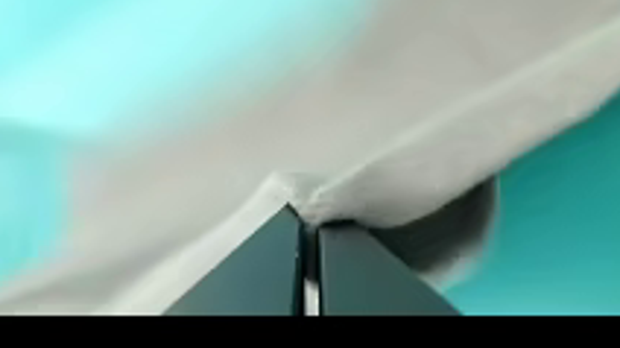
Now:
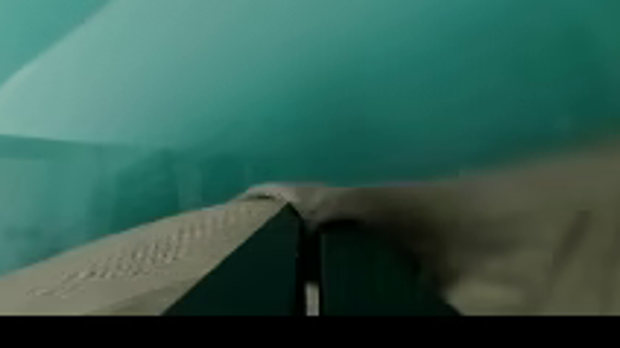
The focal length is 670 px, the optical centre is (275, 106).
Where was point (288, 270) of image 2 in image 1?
on the gripper
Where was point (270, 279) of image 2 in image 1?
on the gripper
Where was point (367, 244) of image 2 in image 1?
on the gripper
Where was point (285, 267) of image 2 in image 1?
on the gripper
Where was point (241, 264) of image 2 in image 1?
on the gripper
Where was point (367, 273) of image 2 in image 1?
on the gripper
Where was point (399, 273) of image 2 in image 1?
on the gripper
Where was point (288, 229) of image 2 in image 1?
on the gripper
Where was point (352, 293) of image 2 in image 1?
on the gripper
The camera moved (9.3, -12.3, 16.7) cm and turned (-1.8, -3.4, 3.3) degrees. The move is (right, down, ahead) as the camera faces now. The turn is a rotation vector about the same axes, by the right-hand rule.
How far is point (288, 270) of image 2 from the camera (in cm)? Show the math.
Same point in image 1: it moves with the camera, so can't triangulate
Depth ≈ 12.7 cm
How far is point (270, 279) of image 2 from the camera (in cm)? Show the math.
Same point in image 1: it moves with the camera, so can't triangulate
Depth ≈ 12.0 cm
